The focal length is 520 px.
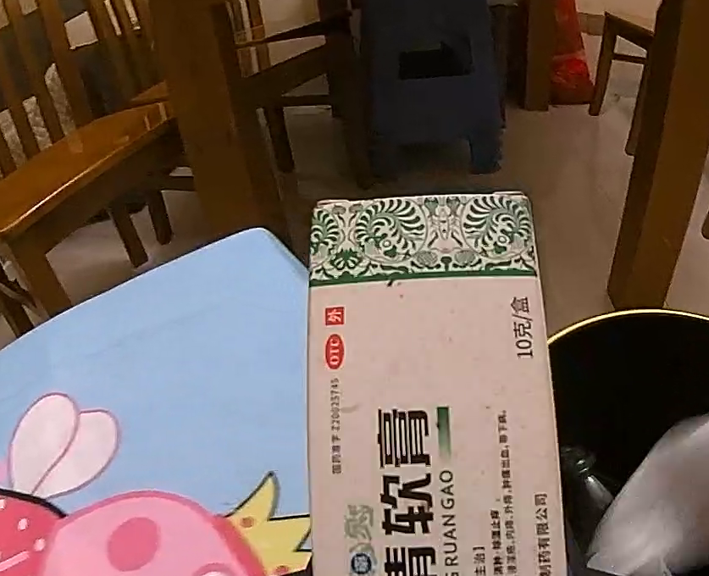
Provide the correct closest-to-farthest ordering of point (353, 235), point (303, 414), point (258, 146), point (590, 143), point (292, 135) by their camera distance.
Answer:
point (353, 235)
point (303, 414)
point (258, 146)
point (590, 143)
point (292, 135)

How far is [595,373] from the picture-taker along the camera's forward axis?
319 millimetres

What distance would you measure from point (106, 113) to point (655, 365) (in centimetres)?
124.5

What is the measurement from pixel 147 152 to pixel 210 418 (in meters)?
0.697

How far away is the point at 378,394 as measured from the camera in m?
0.097

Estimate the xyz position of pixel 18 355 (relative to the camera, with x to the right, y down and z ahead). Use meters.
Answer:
(-0.245, 0.032, 0.317)

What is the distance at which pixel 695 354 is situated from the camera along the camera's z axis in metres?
0.299

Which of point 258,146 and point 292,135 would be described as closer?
point 258,146

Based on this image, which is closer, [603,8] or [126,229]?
[126,229]

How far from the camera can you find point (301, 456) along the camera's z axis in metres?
0.224

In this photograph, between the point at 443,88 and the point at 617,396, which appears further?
the point at 443,88

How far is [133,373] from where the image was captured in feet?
0.935

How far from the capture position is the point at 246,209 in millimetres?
865

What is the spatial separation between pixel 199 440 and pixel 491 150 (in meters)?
1.352

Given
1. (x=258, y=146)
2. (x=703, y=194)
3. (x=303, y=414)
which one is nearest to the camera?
(x=303, y=414)

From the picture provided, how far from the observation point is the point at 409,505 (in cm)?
8.8

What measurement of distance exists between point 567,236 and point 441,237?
1189 millimetres

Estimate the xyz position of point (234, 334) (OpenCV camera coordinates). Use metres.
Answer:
(-0.070, 0.025, 0.298)

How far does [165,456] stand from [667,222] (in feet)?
2.775

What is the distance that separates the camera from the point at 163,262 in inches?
51.82

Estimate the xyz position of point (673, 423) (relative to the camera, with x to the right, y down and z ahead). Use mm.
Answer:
(237, 93, 323)

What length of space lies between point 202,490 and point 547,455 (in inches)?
6.98

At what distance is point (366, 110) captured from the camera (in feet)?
4.480
